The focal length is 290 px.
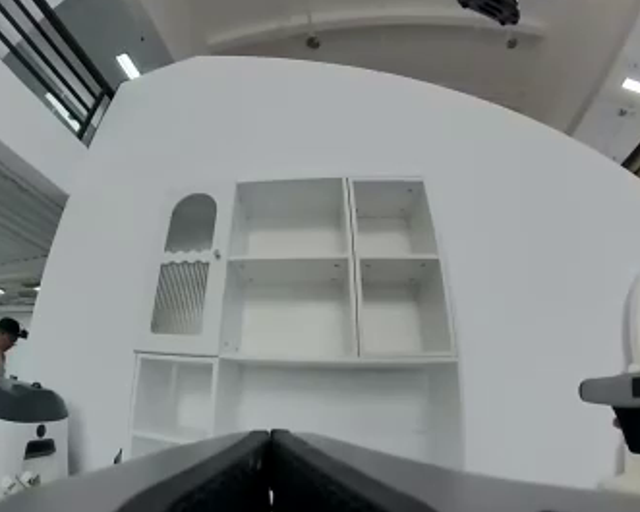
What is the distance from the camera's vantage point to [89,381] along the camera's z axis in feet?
3.377

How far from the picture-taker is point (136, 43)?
3.107m

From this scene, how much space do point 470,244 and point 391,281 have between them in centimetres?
40.8

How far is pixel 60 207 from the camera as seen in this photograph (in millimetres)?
1710

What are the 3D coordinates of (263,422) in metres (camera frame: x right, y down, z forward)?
(-0.190, 0.610, 0.949)

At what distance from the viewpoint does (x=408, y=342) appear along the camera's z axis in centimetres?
103.9

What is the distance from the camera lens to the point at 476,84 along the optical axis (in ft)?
15.624

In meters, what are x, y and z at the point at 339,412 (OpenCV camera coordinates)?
(0.084, 0.553, 0.958)

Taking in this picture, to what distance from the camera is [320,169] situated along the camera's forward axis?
1419 mm

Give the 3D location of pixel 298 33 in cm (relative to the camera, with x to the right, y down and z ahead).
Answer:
(-20.7, -355.4, 415.4)

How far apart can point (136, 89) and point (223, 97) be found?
103.3cm

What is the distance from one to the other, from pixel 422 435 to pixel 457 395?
27.8cm

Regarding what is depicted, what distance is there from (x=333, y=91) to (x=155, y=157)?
1151mm

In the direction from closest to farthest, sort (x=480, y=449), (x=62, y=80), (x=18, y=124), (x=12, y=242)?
1. (x=480, y=449)
2. (x=18, y=124)
3. (x=62, y=80)
4. (x=12, y=242)

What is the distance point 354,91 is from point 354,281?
1.323 m

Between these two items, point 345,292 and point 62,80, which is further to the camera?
point 62,80

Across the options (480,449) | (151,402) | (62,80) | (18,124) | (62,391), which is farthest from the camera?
(62,80)

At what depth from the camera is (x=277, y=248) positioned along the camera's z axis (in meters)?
1.201

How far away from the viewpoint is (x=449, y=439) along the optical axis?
0.757 meters

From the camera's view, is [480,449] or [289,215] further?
[289,215]

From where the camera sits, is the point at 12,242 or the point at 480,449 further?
the point at 12,242

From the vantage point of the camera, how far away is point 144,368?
30.12 inches

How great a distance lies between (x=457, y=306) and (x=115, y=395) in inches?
58.91
